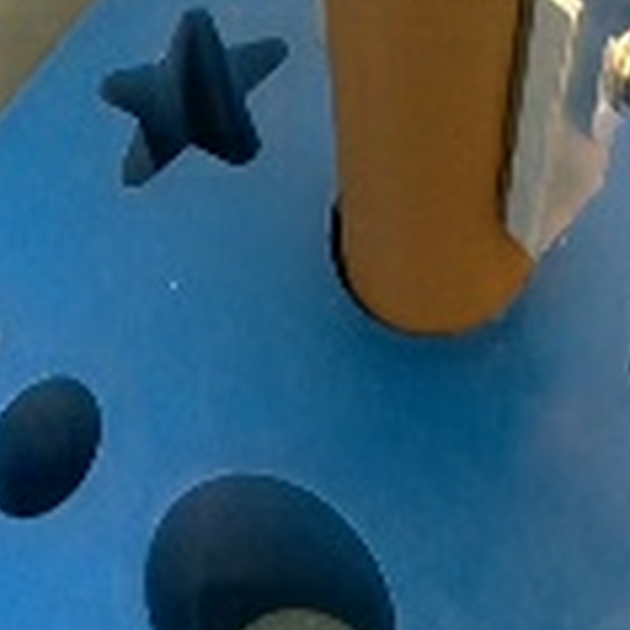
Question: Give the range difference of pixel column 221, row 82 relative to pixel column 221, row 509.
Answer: 5.9 centimeters

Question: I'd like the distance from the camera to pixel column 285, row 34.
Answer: 20.6 centimeters

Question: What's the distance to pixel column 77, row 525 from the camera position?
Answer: 15.5 centimeters

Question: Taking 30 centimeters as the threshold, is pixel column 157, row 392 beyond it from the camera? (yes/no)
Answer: no

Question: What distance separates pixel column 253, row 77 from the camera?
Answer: 21.2 centimeters

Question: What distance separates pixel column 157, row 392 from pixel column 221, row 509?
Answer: 2.1 centimeters

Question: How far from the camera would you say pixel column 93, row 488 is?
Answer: 15.8 centimeters

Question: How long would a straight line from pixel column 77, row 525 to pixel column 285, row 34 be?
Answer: 10.1 centimeters

